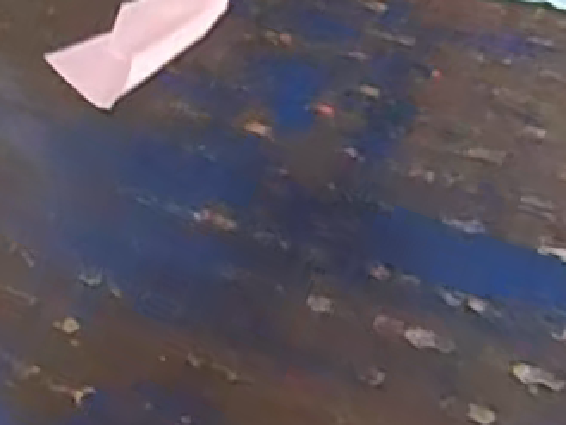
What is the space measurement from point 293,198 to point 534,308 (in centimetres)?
20.9

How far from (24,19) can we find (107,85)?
15.3 centimetres

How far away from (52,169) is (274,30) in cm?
32.2

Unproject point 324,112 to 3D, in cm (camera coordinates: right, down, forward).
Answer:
(3.7, -9.5, 100.1)

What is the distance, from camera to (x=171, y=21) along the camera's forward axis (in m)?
1.09

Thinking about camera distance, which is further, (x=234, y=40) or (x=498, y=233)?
(x=234, y=40)

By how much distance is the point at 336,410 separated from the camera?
74.1 cm

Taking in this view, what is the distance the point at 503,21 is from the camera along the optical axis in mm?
1152

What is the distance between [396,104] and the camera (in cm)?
102.7

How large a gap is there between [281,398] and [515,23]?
1.898 ft

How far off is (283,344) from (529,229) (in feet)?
0.81

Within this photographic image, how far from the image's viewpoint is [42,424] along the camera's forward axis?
0.71 meters

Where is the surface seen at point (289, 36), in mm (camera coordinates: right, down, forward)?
(6, -183, 1096)

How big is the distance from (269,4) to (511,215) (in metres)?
0.39

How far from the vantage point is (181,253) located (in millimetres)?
838

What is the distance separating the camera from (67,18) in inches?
42.22

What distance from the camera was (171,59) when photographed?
103.9 cm

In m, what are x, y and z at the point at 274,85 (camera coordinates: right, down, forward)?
(-0.010, -0.124, 1.025)

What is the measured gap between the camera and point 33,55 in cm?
101.4
